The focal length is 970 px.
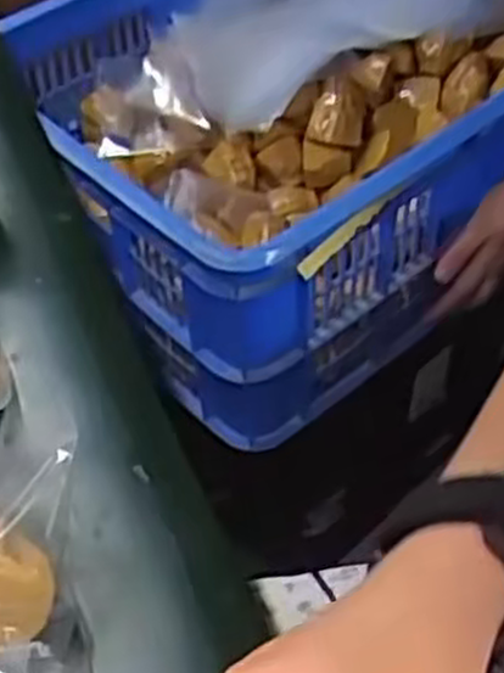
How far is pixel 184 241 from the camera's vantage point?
0.69m

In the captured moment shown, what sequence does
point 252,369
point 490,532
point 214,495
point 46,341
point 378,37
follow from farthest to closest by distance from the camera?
point 214,495
point 378,37
point 252,369
point 46,341
point 490,532

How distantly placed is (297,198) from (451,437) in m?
0.42

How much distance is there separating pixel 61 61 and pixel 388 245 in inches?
14.23

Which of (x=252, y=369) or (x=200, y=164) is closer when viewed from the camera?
(x=252, y=369)

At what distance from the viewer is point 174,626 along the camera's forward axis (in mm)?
411

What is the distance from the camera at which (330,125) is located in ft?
2.97

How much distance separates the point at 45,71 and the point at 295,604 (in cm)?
57.3

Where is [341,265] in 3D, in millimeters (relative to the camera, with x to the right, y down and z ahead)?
(68, -54, 754)

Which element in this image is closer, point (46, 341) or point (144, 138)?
point (46, 341)

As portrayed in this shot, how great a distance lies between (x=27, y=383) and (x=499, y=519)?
274mm

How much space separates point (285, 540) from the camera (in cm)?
109.6

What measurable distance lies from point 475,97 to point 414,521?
729 millimetres

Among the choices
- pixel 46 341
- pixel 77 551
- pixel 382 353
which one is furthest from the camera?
pixel 382 353

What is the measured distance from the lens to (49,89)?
929 millimetres

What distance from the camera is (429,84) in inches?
38.35

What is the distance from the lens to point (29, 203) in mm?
587

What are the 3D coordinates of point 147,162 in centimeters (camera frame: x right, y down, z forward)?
(-9.9, -16.5, 93.5)

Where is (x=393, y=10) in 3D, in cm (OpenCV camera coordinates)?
(13.7, -31.5, 96.8)

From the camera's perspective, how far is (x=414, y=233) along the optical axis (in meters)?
0.78

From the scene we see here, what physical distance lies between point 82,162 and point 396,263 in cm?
26.0

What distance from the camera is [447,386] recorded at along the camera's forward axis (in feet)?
3.67
